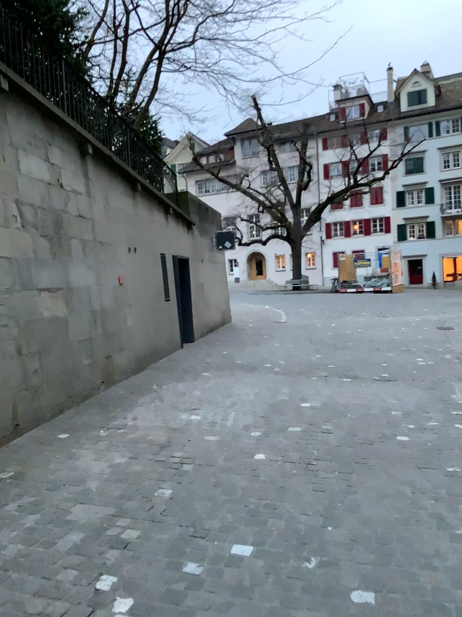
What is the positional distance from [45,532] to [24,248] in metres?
2.95

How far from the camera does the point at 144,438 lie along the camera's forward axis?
4285 millimetres

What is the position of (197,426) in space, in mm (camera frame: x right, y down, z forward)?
(-294, 1121, 4625)

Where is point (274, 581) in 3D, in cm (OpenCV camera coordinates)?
(19, 122, 226)

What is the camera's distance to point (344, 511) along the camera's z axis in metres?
2.92

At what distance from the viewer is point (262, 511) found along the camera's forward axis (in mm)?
2936

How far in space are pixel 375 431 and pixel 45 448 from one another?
2.73m

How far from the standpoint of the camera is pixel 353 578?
227 cm

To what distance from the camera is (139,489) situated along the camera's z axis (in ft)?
10.7

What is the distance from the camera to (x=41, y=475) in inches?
140

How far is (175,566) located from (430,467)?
79.2 inches

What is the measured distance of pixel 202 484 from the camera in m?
3.33

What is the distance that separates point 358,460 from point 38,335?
3.16m

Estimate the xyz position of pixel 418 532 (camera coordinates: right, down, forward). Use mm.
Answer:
(974, 1189, 2652)

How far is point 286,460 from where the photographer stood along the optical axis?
3744 mm

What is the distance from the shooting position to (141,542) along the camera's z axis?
261cm
